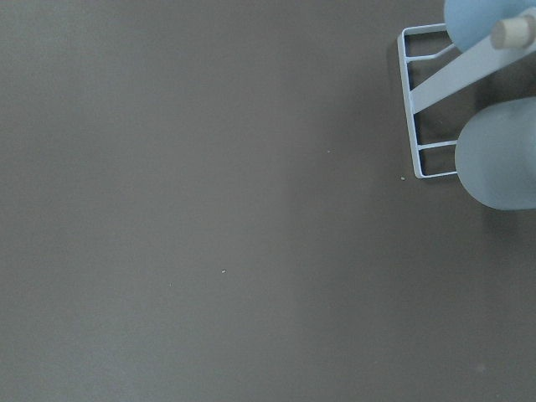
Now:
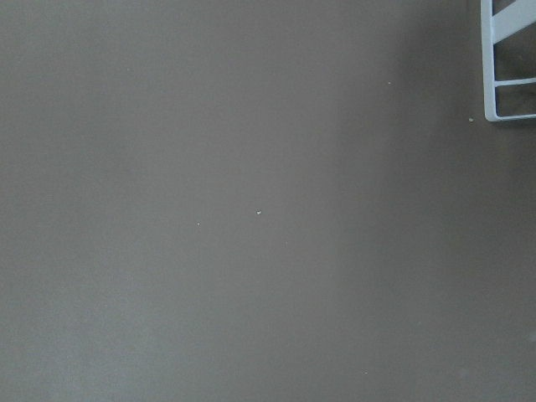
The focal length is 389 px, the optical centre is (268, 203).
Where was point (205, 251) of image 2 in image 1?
[178, 309]
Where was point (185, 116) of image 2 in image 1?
[154, 191]
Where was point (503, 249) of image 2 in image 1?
[443, 290]
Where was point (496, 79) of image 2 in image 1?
[419, 143]
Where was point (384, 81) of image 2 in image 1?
[325, 150]
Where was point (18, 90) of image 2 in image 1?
[7, 177]
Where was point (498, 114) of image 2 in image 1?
[424, 173]
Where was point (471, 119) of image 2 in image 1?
[402, 178]
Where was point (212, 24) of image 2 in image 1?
[173, 112]
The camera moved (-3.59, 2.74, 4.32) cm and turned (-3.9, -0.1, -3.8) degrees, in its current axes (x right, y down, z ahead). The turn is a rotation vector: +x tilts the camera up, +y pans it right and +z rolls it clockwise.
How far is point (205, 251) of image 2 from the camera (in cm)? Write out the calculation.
Same point in image 1: (178, 309)
Lens distortion: small
With the camera's turn undone = (178, 309) rotated by (3.9, 0.1, 3.8) degrees = (174, 275)
Shift in x = 174 - 205 = -31 px
Pixels from centre = 174 - 268 = -94 px
Depth = (focal length * move right - pixels from centre * move ahead) / shift = (389 * (-3.59) - (-94) * 4.32) / (-31) = (-1396.51 - (-406.08)) / (-31) = -990.43 / (-31) = 31.9 cm
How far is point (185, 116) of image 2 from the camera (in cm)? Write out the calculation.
Same point in image 1: (154, 191)
Lens distortion: small
With the camera's turn undone = (154, 191) rotated by (3.9, 0.1, 3.8) degrees = (156, 157)
Shift in y = 157 - 116 = 41 px
Pixels from centre = 157 - 203 = -46 px
Depth = (focal length * move down - pixels from centre * move ahead) / shift = (389 * 2.74 - (-46) * 4.32) / 41 = (1065.86 - (-198.72)) / 41 = 1264.58 / 41 = 30.8 cm
